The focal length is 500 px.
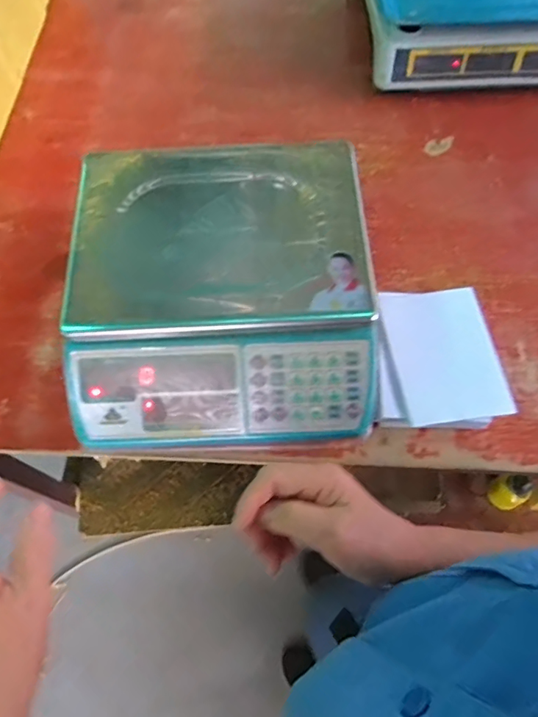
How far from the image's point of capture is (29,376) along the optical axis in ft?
1.823

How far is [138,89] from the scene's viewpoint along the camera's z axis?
29.35 inches

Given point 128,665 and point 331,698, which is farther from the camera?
point 128,665

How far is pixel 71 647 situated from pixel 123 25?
1.264 meters

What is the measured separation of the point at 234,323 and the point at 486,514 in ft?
2.601

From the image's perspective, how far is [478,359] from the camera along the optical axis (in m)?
0.539

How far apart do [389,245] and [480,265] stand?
112 mm

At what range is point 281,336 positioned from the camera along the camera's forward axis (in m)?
0.473

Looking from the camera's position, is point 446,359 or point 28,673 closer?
point 28,673

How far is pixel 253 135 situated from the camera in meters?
0.682

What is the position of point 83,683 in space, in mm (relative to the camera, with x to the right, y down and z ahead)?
(-419, 734, 1131)

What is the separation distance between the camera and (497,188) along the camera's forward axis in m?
0.647

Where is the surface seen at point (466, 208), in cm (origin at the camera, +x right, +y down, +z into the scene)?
(25.3, -19.2, 64.2)

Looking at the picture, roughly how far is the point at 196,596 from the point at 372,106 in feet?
3.695

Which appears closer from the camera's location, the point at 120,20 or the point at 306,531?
the point at 306,531

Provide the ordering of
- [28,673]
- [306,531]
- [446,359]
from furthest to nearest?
1. [446,359]
2. [306,531]
3. [28,673]

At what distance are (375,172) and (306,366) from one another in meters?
0.326

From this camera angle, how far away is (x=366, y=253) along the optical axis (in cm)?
49.3

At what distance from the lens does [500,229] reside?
0.631 metres

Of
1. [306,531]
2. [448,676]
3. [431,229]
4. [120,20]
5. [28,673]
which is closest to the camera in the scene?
[448,676]

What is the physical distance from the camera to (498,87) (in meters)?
0.735

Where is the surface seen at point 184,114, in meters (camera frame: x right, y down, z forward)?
(-0.121, -0.350, 0.720)

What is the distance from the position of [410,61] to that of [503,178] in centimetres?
20.2
